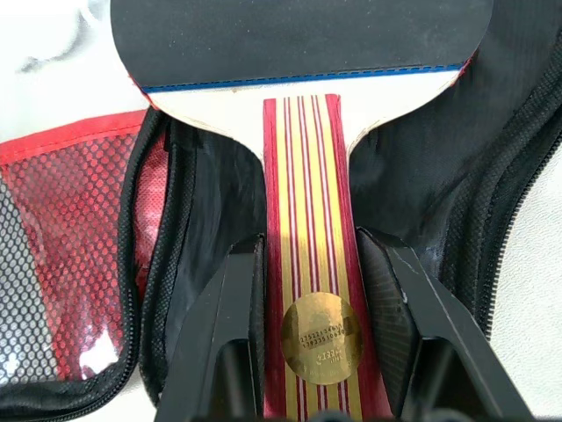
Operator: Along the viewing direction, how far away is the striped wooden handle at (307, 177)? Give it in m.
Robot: 0.100m.
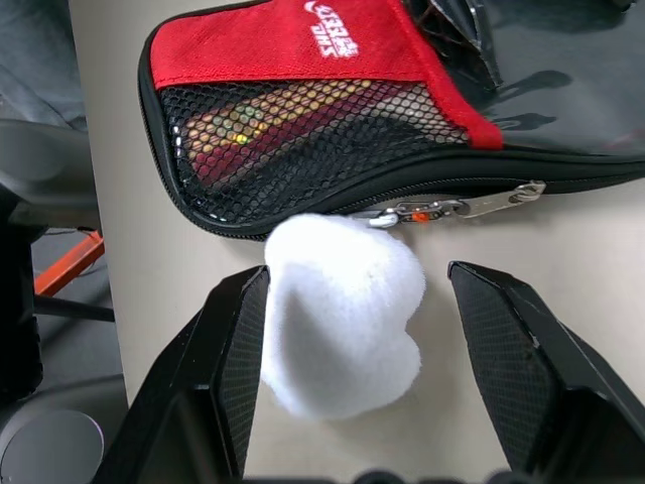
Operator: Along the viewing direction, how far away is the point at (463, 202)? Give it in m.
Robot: 0.145m.
